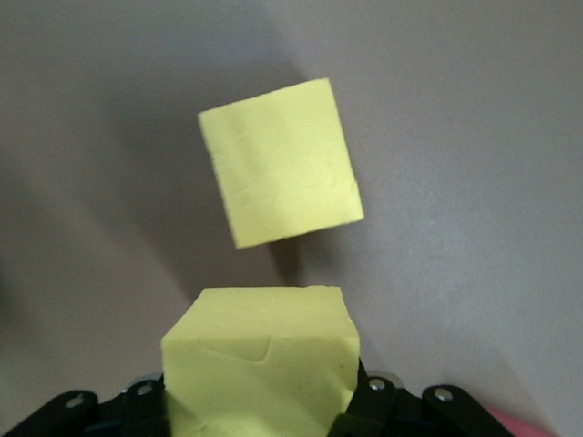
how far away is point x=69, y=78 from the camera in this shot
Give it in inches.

approximately 8 in

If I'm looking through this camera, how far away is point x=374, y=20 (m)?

approximately 0.19 m

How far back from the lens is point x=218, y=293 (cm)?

approximately 15 cm

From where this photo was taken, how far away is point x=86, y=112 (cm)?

approximately 21 cm

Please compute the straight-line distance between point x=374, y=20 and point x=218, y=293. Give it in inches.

approximately 7 in

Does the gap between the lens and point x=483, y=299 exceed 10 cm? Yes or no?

yes

